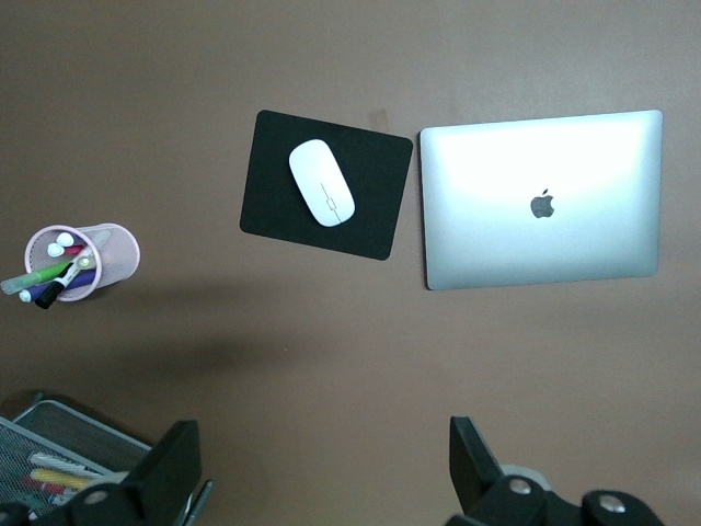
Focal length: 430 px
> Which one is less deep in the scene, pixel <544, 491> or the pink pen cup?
pixel <544, 491>
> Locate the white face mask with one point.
can't see any white face mask
